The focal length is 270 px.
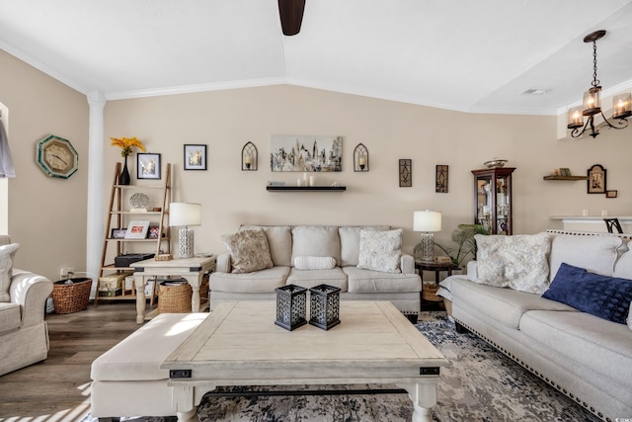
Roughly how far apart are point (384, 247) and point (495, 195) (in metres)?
1.81

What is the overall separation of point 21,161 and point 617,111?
5726 millimetres

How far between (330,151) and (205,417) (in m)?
3.06

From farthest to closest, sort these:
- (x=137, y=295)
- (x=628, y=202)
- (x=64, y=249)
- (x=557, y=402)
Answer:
1. (x=628, y=202)
2. (x=64, y=249)
3. (x=137, y=295)
4. (x=557, y=402)

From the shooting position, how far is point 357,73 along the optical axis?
3377mm

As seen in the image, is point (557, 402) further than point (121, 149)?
No

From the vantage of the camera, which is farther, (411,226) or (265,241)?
(411,226)

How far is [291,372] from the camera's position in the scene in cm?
118

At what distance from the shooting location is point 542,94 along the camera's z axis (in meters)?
3.49

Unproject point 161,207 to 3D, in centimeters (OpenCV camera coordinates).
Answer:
(-205, -5, 360)

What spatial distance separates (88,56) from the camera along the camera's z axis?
287 centimetres

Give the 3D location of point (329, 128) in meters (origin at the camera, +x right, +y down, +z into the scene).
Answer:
(0.18, -1.13, 3.74)

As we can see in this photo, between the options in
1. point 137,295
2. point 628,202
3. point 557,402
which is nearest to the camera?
point 557,402

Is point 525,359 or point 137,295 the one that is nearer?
point 525,359

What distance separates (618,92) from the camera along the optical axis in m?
3.29

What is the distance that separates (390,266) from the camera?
9.41ft

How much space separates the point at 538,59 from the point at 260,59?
2.96 meters

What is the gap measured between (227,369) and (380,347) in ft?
2.28

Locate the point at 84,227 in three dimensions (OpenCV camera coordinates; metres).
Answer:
(-2.99, 0.22, 3.50)

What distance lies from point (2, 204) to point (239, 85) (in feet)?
9.23

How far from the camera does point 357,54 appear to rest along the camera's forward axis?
2988mm

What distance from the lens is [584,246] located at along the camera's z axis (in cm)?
213

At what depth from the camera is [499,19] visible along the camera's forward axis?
7.45 ft
